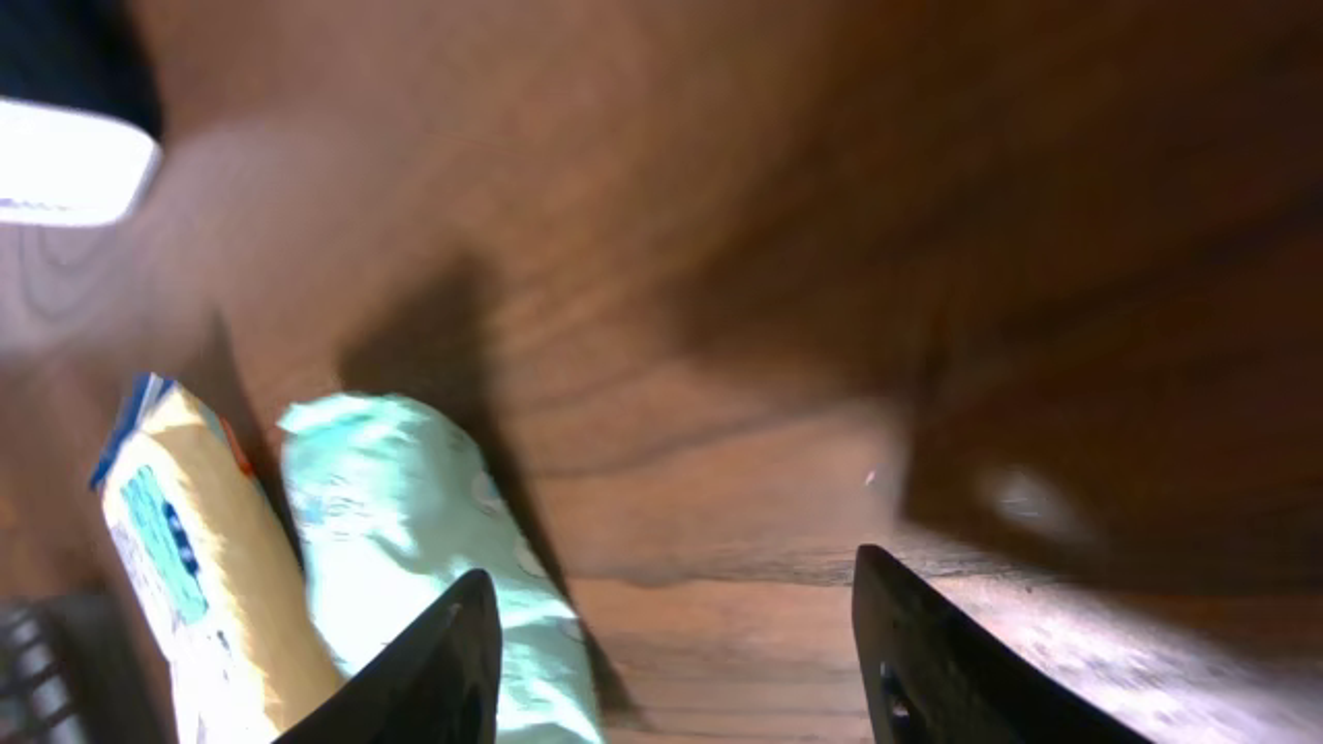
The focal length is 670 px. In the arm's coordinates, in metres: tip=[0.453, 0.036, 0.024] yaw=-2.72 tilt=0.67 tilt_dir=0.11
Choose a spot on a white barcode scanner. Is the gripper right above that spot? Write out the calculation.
White barcode scanner: pixel (79, 104)
Where the gripper would land: (767, 528)
Offset right in the picture: about -0.238 m
Offset up in the picture: about 0.088 m
Picture right, in the arm's axes = (cos(yaw), sin(yaw)) = (cos(-2.72), sin(-2.72)) = (-0.912, -0.409)
Picture up, in the arm's axes = (-sin(yaw), cos(yaw)) = (0.409, -0.912)
Move = offset right * picture right + offset up * picture up = -0.238 * (-0.912, -0.409) + 0.088 * (0.409, -0.912) = (0.253, 0.017) m
Goal = tip + move = (0.453, 0.036) + (0.253, 0.017) = (0.706, 0.053) m
Length of the move = sqrt(0.253^2 + 0.017^2) = 0.254 m
Lined up (within 0.02 m)? 0.254 >= 0.02, so no
